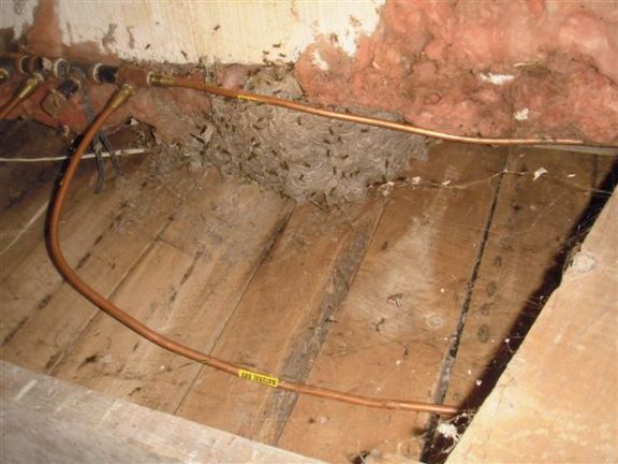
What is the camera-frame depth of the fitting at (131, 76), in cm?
108.6
